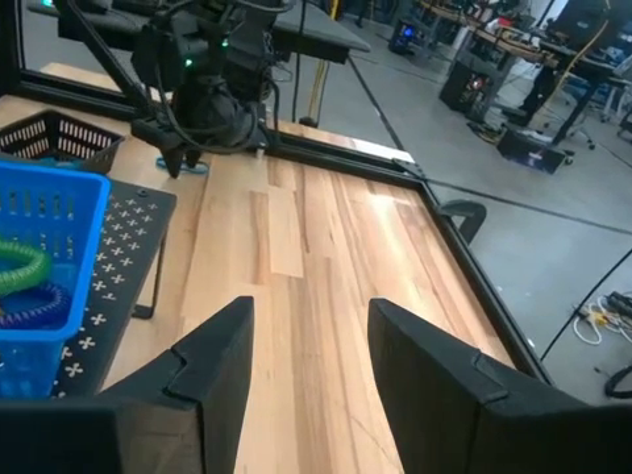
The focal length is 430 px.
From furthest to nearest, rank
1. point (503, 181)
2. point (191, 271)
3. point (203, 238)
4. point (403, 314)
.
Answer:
point (503, 181), point (203, 238), point (191, 271), point (403, 314)

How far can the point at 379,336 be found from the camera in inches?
3.81

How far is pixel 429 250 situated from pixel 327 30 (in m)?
0.757

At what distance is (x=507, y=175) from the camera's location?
12.743ft

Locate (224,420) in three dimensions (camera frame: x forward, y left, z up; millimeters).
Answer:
(70, 15, -31)

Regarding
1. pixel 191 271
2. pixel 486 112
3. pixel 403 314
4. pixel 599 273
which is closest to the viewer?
pixel 403 314

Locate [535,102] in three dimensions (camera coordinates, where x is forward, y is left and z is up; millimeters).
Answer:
(4366, -2130, 1319)

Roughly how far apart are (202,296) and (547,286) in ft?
8.337

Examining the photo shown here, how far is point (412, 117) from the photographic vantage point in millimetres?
4439

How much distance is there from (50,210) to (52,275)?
0.120 feet

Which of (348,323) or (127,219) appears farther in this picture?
(348,323)

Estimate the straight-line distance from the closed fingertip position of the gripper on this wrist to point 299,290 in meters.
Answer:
0.392

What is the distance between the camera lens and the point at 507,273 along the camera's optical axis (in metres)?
2.518

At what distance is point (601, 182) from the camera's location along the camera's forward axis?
15.221 feet

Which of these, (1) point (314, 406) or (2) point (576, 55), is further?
(2) point (576, 55)

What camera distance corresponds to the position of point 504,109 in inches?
184.83

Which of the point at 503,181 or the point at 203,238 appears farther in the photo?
the point at 503,181

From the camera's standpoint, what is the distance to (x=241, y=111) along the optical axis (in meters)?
0.568

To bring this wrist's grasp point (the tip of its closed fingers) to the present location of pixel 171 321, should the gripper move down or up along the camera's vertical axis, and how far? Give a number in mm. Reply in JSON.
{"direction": "down", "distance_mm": 63}

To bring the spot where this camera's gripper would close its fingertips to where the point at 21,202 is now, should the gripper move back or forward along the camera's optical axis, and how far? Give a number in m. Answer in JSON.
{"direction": "forward", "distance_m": 0.104}

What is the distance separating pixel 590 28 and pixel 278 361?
14.534 feet

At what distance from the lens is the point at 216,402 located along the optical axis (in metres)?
0.063

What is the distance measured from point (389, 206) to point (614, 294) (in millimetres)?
2471

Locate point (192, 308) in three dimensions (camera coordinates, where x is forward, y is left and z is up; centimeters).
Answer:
(42.2, 12.5, -7.3)

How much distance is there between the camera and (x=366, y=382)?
42.5 centimetres

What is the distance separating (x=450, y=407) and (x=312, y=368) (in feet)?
1.191

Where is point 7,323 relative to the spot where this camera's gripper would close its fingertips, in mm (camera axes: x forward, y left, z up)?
(65, 136, -19)
